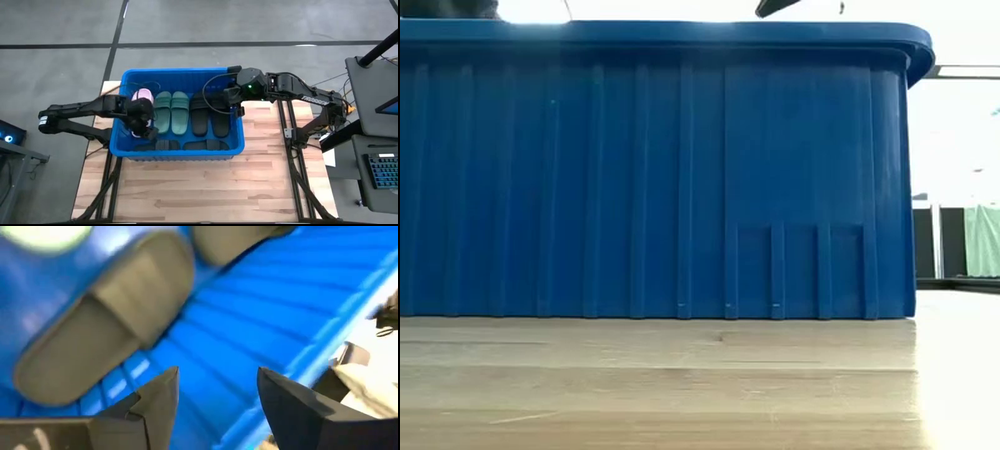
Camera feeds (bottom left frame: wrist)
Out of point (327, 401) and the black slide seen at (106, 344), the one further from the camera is the black slide seen at (106, 344).
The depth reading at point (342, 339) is 13.2 centimetres.
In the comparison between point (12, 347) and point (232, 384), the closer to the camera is point (232, 384).
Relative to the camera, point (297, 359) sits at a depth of 12.8 centimetres.
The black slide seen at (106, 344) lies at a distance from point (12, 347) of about 8.6 centimetres.
